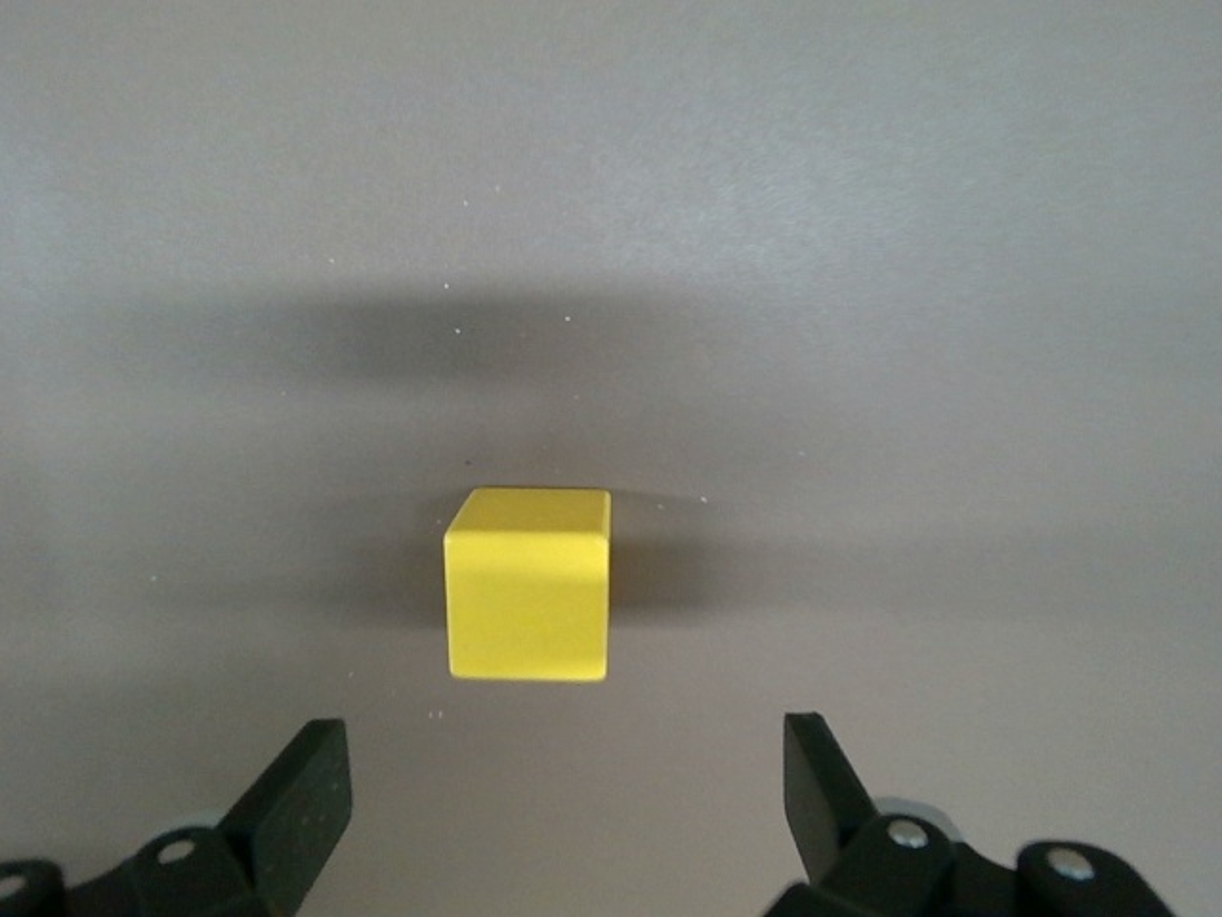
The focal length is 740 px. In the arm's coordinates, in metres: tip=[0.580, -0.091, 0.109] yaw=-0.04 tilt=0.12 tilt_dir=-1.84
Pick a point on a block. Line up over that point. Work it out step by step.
Block: at (527, 549)
Going straight down, the gripper lands at: (583, 609)
Gap right in the picture ≈ -0.017 m
Gap up in the picture ≈ 0.019 m
Picture right, in the arm's axes = (cos(yaw), sin(yaw)) = (cos(-0.04), sin(-0.04)) = (0.999, -0.040)
Picture up, in the arm's axes = (-sin(yaw), cos(yaw)) = (0.040, 0.999)
Move = gap right × picture right + gap up × picture up = -0.017 × (0.999, -0.040) + 0.019 × (0.040, 0.999) = (-0.016, 0.020) m
Target = tip + move = (0.580, -0.091) + (-0.016, 0.020) = (0.564, -0.071) m
Distance to move = √((-0.016)² + 0.020²) = 0.026 m
Lined up before moving (within 0.02 m)? 0.026 ≥ 0.02, so no
